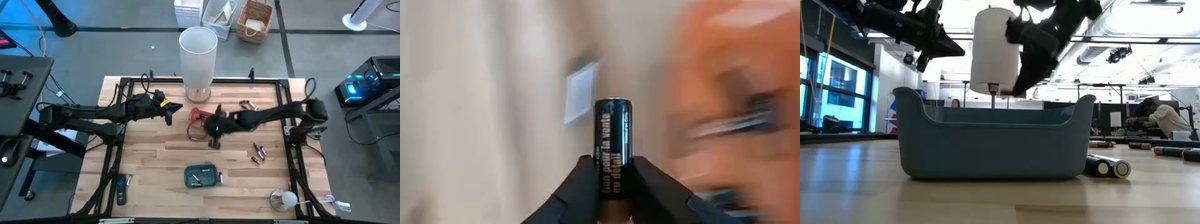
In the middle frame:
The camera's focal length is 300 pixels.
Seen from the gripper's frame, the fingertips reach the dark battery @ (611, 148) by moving 0.2 centimeters left, 1.3 centimeters up and 0.8 centimeters back.
